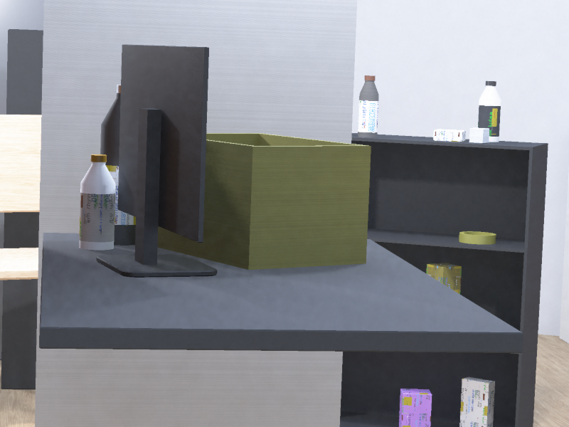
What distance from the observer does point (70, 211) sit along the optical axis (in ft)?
11.853

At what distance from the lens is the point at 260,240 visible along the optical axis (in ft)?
9.372

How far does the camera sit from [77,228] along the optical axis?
11.874ft

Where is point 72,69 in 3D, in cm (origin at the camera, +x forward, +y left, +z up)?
(358.1, 47.4, 32.2)

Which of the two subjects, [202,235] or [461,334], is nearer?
[461,334]

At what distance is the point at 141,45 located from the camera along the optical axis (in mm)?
2897

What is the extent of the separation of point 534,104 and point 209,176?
3445 mm

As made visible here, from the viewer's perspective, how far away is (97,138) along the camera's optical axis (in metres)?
3.605

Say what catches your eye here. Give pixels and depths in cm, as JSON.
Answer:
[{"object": "monitor", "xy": [162, 155], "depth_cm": 277.1}]

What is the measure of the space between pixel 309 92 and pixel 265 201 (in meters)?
0.854

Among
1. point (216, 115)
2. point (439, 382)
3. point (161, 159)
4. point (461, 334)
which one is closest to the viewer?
point (461, 334)

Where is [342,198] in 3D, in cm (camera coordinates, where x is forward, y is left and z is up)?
(294.7, -10.7, 2.7)

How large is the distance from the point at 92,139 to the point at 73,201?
5.75 inches

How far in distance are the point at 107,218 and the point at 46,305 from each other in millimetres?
680

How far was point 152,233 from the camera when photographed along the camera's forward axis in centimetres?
278.9

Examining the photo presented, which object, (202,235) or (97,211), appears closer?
(202,235)

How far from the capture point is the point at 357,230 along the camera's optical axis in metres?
2.974

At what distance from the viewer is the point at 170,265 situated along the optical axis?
9.183 feet
